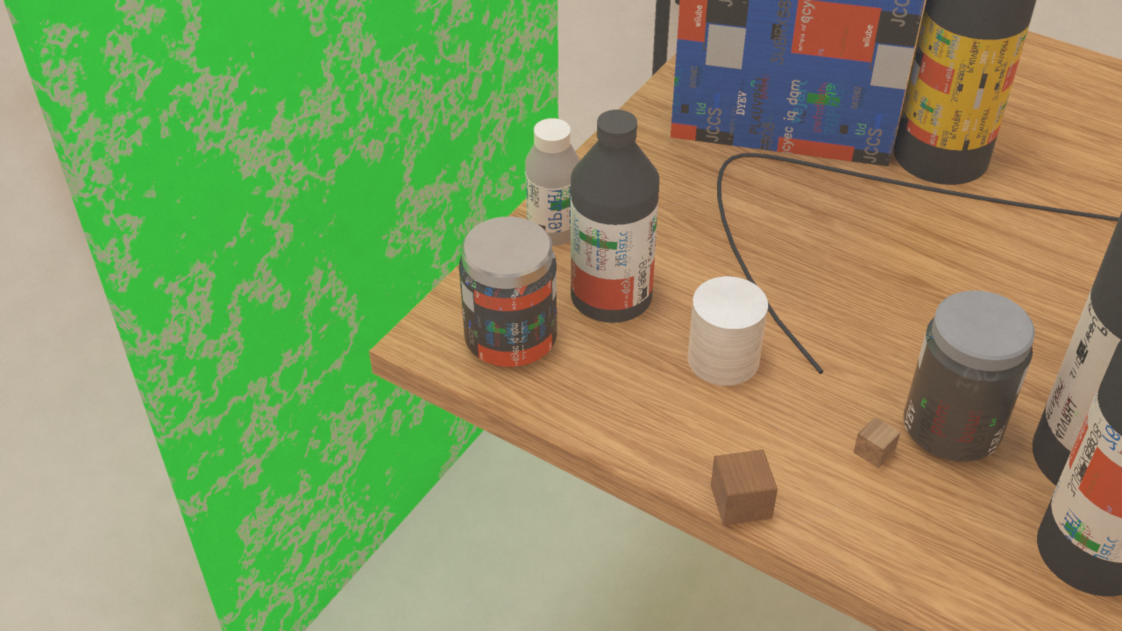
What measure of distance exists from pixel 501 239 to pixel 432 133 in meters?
0.632

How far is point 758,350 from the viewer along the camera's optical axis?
3.348 ft

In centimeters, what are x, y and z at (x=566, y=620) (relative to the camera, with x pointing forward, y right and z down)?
(183.1, 0.8, 42.5)

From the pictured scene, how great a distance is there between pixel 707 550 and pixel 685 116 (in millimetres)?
866

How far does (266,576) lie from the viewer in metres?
1.672

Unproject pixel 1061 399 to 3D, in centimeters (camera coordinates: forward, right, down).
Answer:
(92.6, 35.1, 5.9)

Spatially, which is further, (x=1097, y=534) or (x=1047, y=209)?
(x=1047, y=209)

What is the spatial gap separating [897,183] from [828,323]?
197 millimetres

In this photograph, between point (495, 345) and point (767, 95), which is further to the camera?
point (767, 95)

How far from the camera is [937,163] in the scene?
46.79 inches

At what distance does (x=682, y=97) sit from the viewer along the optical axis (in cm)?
121.8

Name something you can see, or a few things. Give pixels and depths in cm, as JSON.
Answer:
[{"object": "jar", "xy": [969, 375], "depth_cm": 90.8}, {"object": "bottle", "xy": [550, 179], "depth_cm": 109.3}]

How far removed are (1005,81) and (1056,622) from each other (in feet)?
1.581

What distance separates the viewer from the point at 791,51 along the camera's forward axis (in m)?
1.158

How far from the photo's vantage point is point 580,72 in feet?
9.059

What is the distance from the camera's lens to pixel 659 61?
2.606 metres

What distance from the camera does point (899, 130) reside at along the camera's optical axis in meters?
1.213

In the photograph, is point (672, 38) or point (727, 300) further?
point (672, 38)
